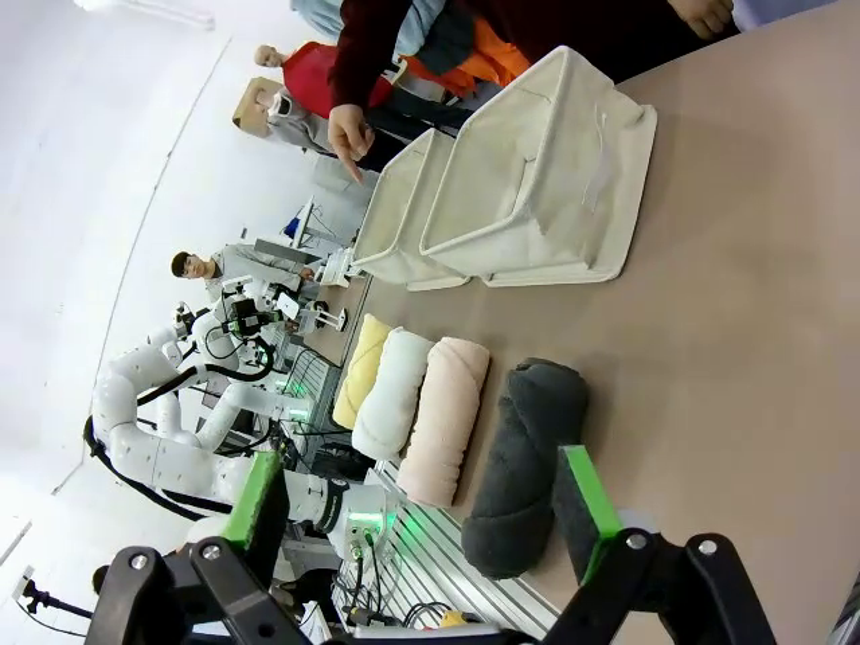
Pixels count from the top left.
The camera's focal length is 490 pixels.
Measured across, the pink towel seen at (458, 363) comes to 7.2 centimetres.
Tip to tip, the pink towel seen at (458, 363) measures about 21.2 centimetres.
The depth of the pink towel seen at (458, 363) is 60.4 centimetres.
